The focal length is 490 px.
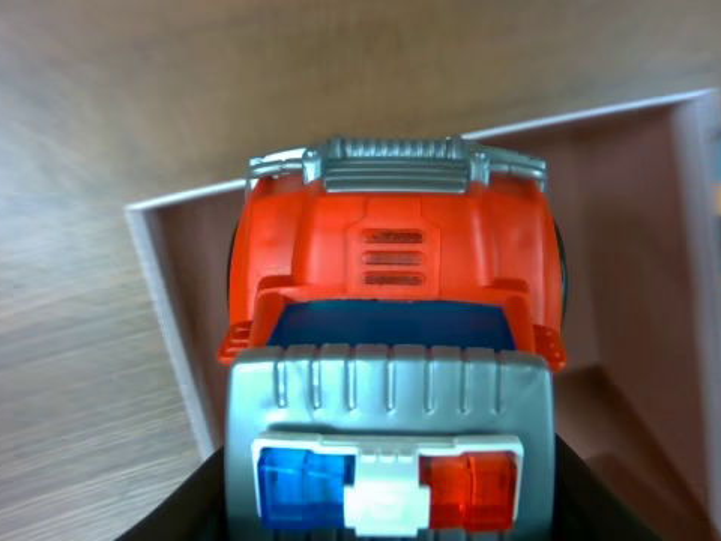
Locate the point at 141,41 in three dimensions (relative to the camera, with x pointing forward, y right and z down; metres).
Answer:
(0.230, -0.100, -0.105)

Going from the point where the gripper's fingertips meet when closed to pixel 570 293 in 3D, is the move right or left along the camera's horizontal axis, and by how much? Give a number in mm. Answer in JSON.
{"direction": "right", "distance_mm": 110}

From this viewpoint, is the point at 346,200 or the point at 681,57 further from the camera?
the point at 681,57

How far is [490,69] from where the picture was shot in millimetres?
244

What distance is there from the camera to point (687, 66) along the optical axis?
25.2 centimetres

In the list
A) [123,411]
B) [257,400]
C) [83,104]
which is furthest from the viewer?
[123,411]

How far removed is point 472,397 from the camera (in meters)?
0.061

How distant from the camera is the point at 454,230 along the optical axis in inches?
2.99

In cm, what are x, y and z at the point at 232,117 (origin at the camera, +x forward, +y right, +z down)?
(23.8, -6.1, -7.3)

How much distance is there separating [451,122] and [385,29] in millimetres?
55

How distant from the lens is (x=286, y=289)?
0.253 feet

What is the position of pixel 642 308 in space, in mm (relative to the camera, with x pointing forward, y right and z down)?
(266, 161, 22)

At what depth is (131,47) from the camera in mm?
230

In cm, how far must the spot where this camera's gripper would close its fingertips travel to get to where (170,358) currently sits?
18.6

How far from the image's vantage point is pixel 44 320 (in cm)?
24.4

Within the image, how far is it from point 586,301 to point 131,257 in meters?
0.239

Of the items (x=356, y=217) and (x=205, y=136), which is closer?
(x=356, y=217)

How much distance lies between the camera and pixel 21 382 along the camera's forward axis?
9.71 inches

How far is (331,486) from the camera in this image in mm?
62

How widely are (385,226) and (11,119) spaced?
231mm

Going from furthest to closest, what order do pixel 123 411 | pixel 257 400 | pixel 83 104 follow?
pixel 123 411
pixel 83 104
pixel 257 400

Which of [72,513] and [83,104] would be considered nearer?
[83,104]

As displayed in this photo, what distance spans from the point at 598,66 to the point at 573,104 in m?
0.024

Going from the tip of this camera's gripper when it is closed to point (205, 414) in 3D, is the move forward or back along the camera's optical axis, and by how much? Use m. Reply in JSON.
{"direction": "forward", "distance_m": 0.159}

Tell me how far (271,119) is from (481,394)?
0.680ft

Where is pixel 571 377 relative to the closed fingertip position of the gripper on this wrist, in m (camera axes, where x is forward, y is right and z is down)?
(0.175, 0.114, 0.028)

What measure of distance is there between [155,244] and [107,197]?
0.030 m
